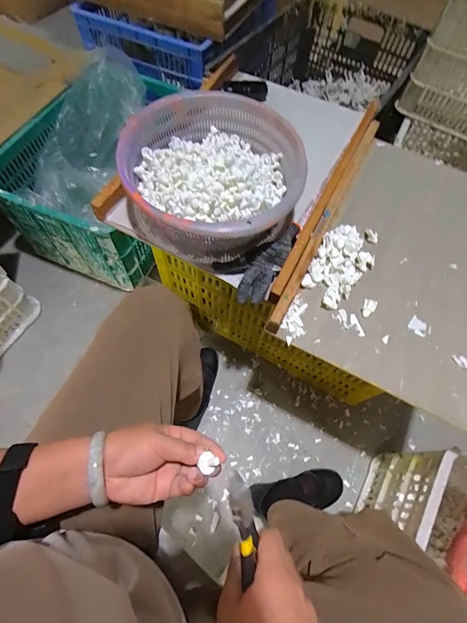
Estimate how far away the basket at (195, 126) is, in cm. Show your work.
Edge pixels: (117, 170), (307, 170)
True span ≈ 37.5 cm
Span in the image = 307 - 117 = 190 px
Focal length ≈ 330 px
Distance = focal length · true span / span in the image = 330 · 37.5 / 190 = 65.1 cm
